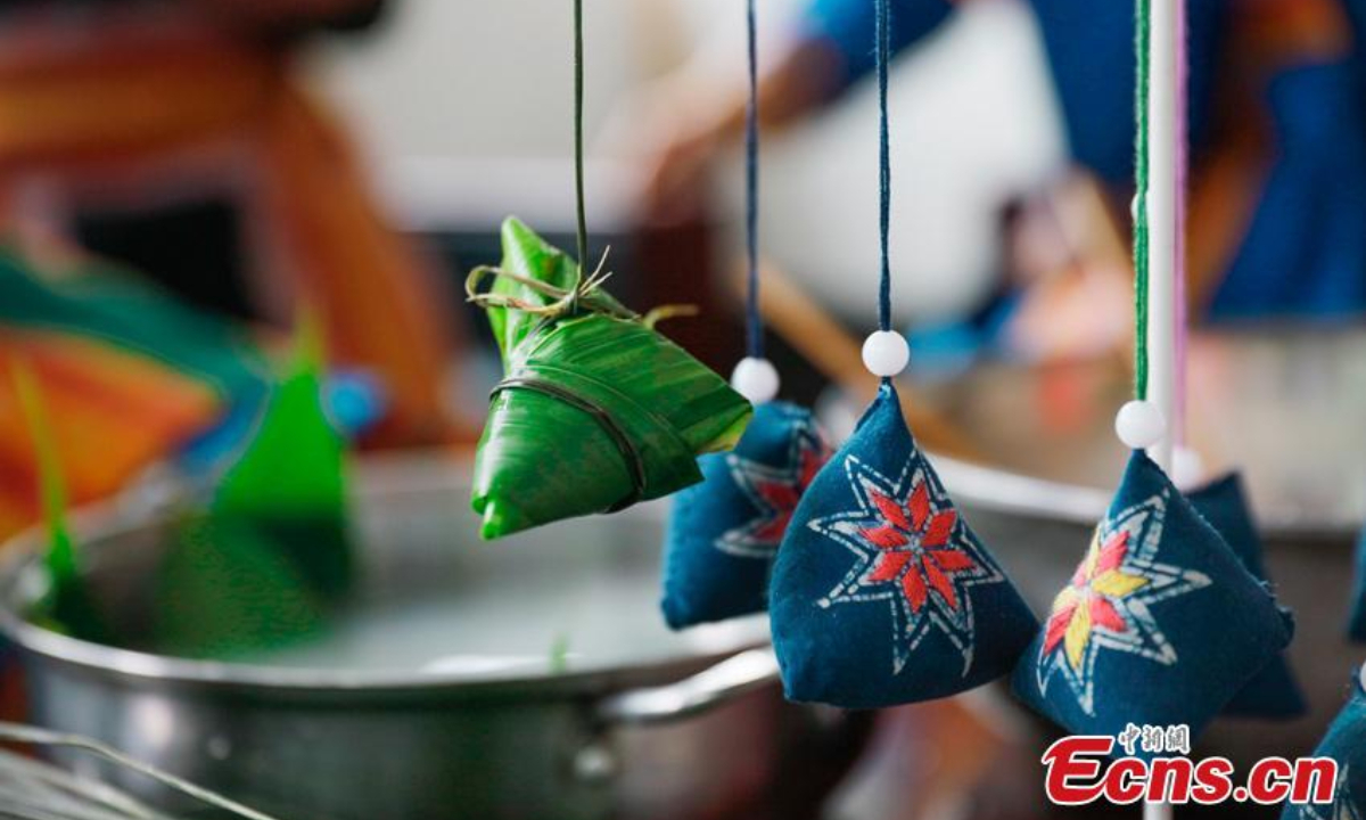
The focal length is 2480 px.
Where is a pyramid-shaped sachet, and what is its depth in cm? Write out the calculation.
Location: (889, 582)
Opposite edges: (862, 418), (914, 699)
Apparent size = sqrt((914 - 862)**2 + (699 - 418)**2) = 286 px
True size ~ 6.3 cm
Depth = focal length * true size / apparent size = 2480 * 6.3 / 286 = 54.6 cm
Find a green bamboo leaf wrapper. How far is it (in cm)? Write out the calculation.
Location: (589, 404)
Opposite edges: (504, 224), (641, 498)
Apparent size = sqrt((641 - 504)**2 + (498 - 224)**2) = 306 px
True size ~ 6.7 cm
Depth = focal length * true size / apparent size = 2480 * 6.7 / 306 = 54.3 cm
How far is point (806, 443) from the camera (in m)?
0.622
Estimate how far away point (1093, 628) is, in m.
0.534
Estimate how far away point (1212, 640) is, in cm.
53.0
